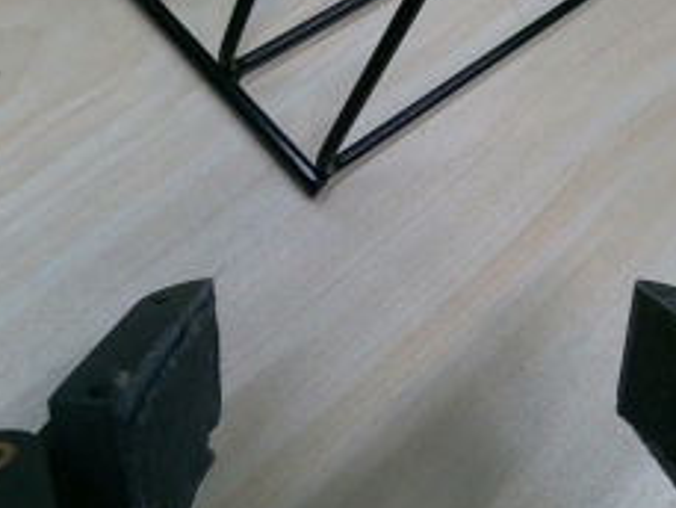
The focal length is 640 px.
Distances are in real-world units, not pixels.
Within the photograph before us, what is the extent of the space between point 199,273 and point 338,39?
6.9cm

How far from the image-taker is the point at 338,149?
5.40 inches

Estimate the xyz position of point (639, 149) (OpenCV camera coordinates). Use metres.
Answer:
(0.074, -0.026, 0.154)

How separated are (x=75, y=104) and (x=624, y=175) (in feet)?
0.416

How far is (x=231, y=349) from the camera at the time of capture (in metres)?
0.125

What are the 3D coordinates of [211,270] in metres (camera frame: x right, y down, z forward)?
(-0.026, 0.003, 0.131)

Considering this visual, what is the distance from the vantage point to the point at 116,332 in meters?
0.078

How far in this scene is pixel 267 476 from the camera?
4.56 inches

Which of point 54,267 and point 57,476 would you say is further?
point 54,267

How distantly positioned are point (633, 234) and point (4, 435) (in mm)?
130

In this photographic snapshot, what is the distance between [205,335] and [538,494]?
73 millimetres

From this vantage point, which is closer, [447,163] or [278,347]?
[278,347]

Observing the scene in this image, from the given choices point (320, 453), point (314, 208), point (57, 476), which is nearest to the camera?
point (57, 476)

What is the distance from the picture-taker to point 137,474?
0.067 m

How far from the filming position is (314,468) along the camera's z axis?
11.7 cm

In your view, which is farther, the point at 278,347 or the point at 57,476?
the point at 278,347

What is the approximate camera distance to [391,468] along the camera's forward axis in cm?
11.8

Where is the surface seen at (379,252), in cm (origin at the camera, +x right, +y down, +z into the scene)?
(0.9, 0.0, 13.6)

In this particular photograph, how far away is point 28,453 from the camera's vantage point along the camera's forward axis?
0.064 meters

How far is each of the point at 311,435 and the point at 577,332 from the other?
0.197ft

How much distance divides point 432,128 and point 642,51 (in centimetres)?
6.5

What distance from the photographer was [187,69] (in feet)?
0.492

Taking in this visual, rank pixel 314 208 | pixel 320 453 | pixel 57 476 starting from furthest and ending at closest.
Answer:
pixel 314 208
pixel 320 453
pixel 57 476
